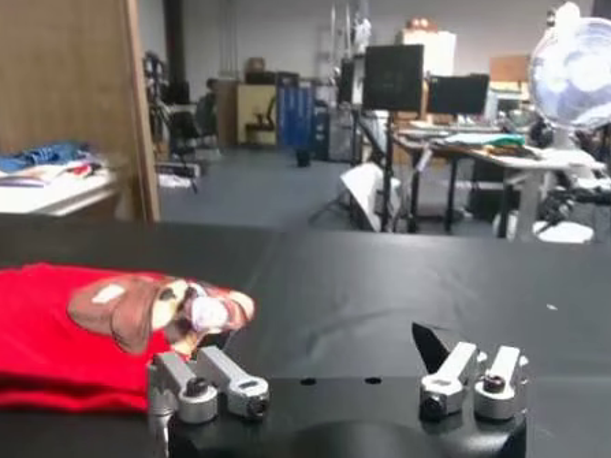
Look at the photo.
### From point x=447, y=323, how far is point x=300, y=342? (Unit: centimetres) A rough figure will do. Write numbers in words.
sixteen centimetres

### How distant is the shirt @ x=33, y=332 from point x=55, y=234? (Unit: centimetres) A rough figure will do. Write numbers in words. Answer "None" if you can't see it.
thirty-nine centimetres

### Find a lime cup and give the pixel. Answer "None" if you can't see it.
None

